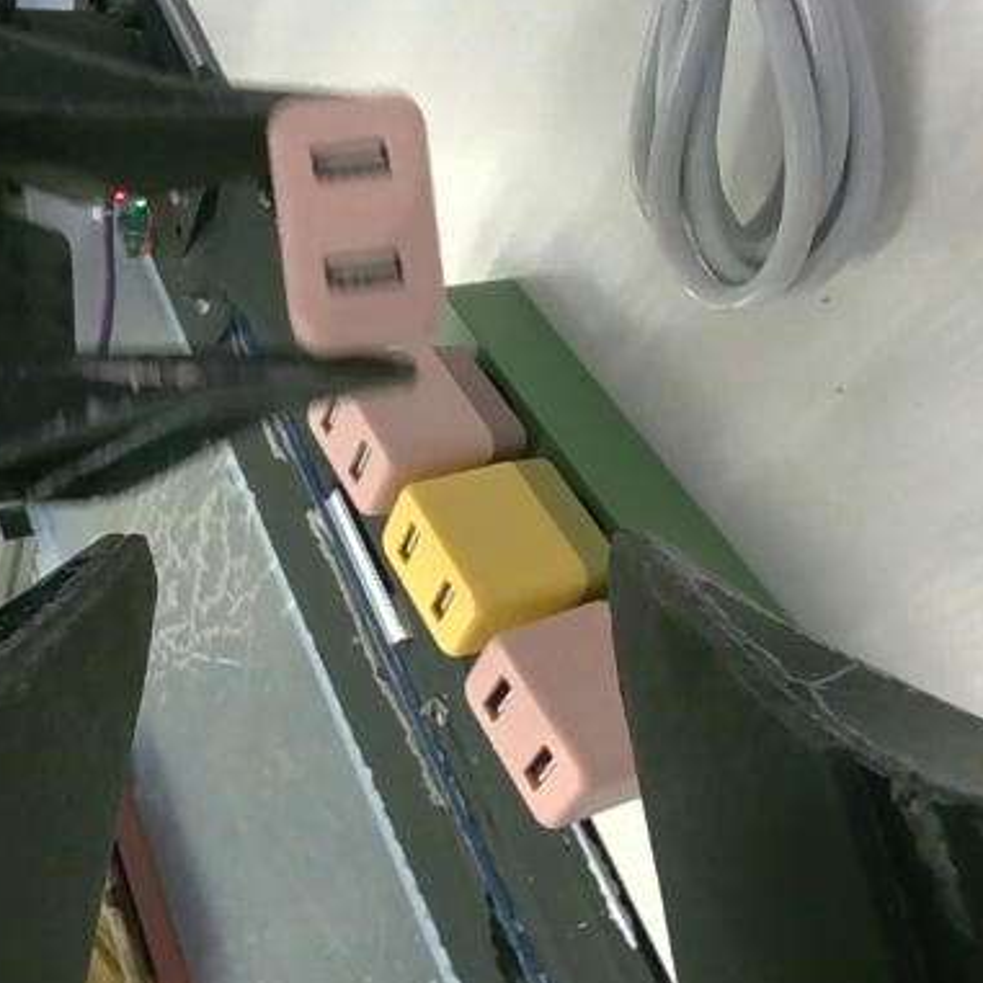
Prompt: Which one is closer to the lens, the pink USB plug located at column 349, row 145 or the green strip located at column 630, row 494, in this image?
(1) the pink USB plug
(2) the green strip
Response: 1

Prompt: Distance of the yellow plug located at column 494, row 540 from the lens?
(1) 103 millimeters
(2) 165 millimeters
(3) 266 millimeters
Response: 3

Prompt: Test: the yellow plug located at column 494, row 540 width greater than 90 millimeters?
(1) No
(2) Yes
Response: 1

Prompt: real length of the pink USB plug located at column 349, row 145?
(1) 41 millimeters
(2) 21 millimeters
Response: 1

